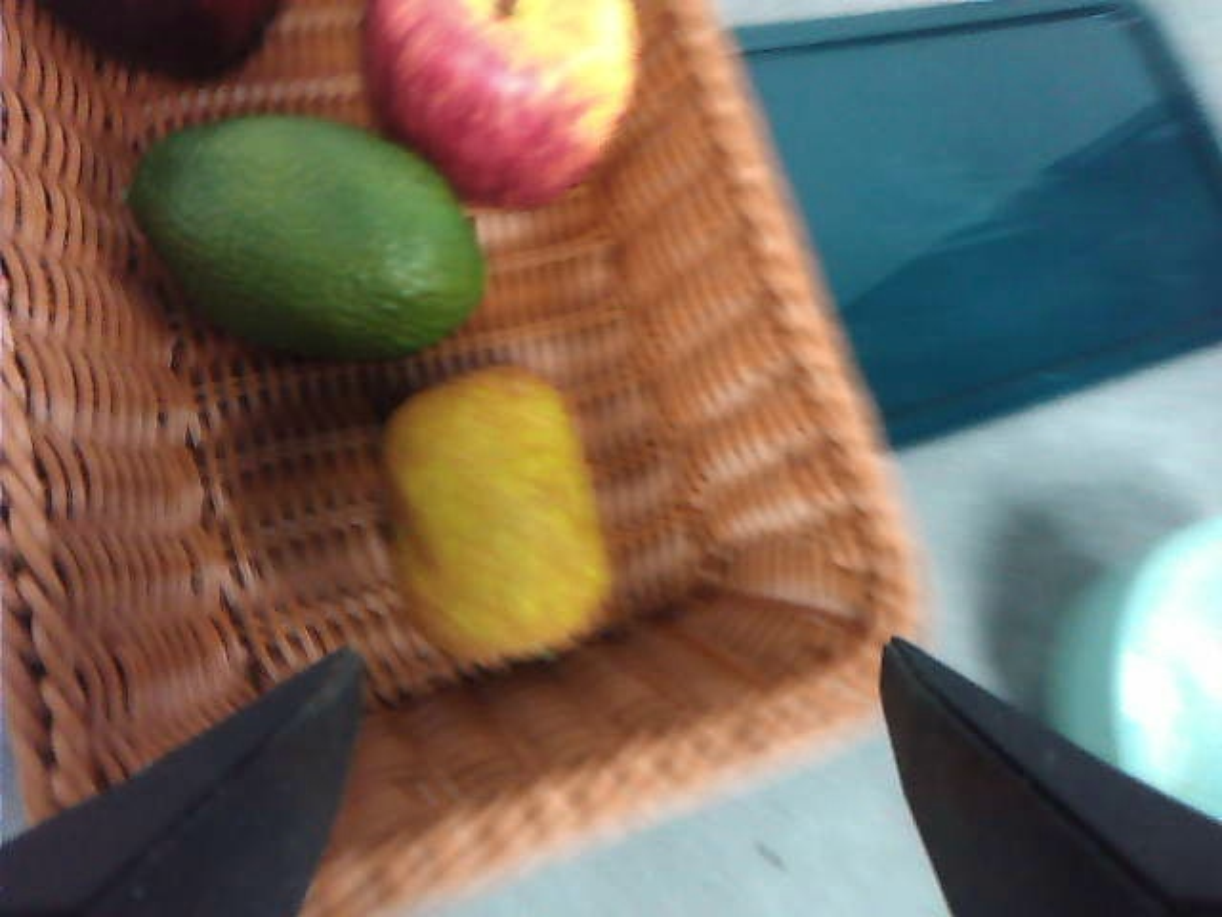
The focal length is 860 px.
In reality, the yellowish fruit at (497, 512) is 2 inches wide.
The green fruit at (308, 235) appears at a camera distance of 8 inches.
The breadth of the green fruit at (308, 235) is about 2 inches.
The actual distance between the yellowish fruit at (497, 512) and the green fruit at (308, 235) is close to 3 inches.
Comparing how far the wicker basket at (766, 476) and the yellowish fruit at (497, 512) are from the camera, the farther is the wicker basket.
